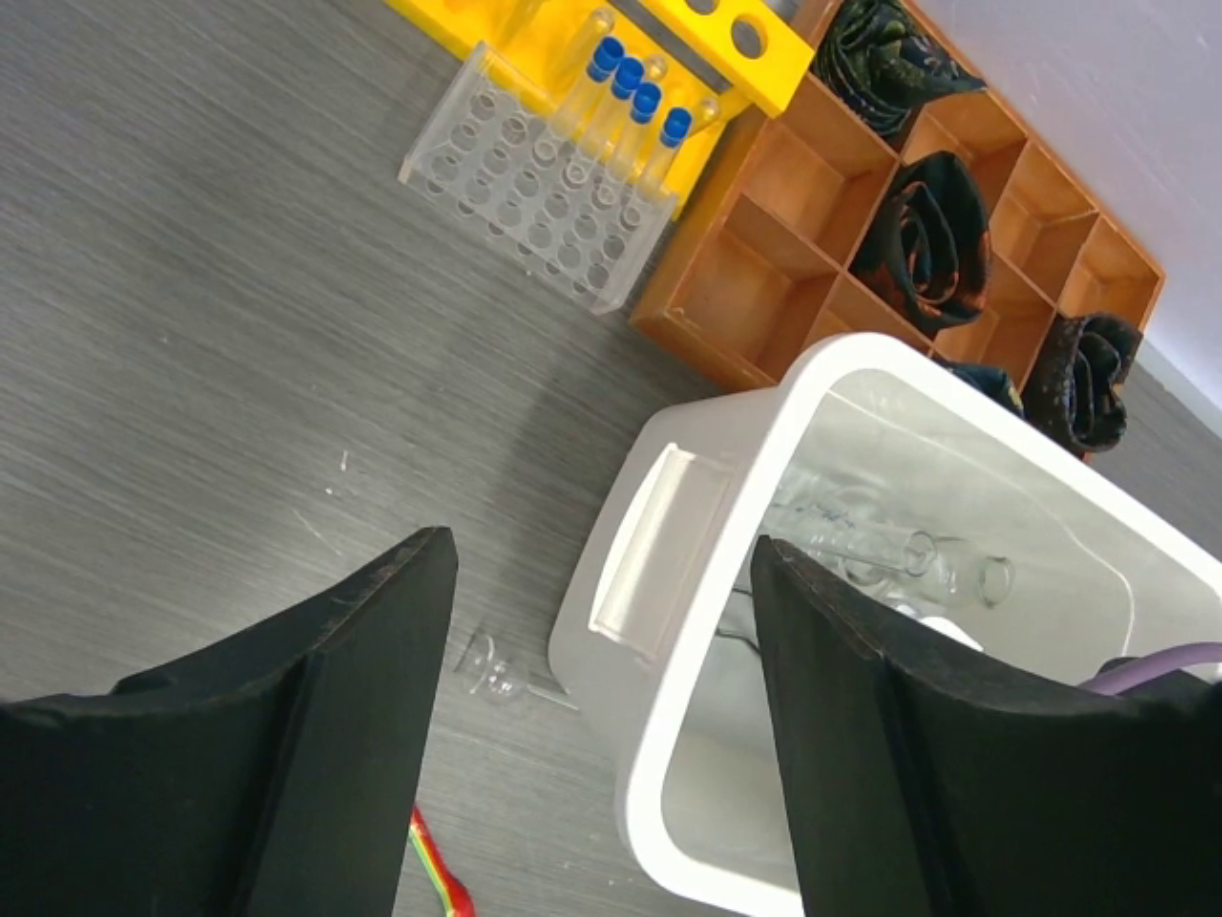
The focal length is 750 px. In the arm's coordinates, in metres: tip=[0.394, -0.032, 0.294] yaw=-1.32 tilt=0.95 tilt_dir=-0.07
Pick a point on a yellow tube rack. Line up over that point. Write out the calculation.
Yellow tube rack: pixel (766, 75)
Spot straight below the gripper: (397, 490)
Gap right in the picture ≈ 0.160 m
Gap up in the picture ≈ 0.211 m
Picture right, in the arm's axes = (cos(yaw), sin(yaw)) = (cos(-1.32), sin(-1.32)) = (0.248, -0.969)
Picture up, in the arm's axes = (-sin(yaw), cos(yaw)) = (0.969, 0.248)
Move = gap right * picture right + gap up * picture up = 0.160 * (0.248, -0.969) + 0.211 * (0.969, 0.248) = (0.244, -0.103) m
Target = tip + move = (0.394, -0.032) + (0.244, -0.103) = (0.638, -0.135) m
Distance to move = sqrt(0.244^2 + (-0.103)^2) = 0.265 m
Lined up already (within 0.02 m)? 0.265 >= 0.02, so no
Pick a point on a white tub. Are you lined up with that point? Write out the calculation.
White tub: pixel (1110, 583)
Spot straight below the gripper: (397, 490)
Gap right in the picture ≈ 0.396 m
Gap up in the picture ≈ -0.052 m
Picture right, in the arm's axes = (cos(yaw), sin(yaw)) = (cos(-1.32), sin(-1.32)) = (0.248, -0.969)
Picture up, in the arm's axes = (-sin(yaw), cos(yaw)) = (0.969, 0.248)
Move = gap right * picture right + gap up * picture up = 0.396 * (0.248, -0.969) + (-0.052) * (0.969, 0.248) = (0.048, -0.397) m
Target = tip + move = (0.394, -0.032) + (0.048, -0.397) = (0.442, -0.429) m
Distance to move = sqrt(0.048^2 + (-0.397)^2) = 0.400 m
Lined up (within 0.02 m)? 0.400 >= 0.02, so no
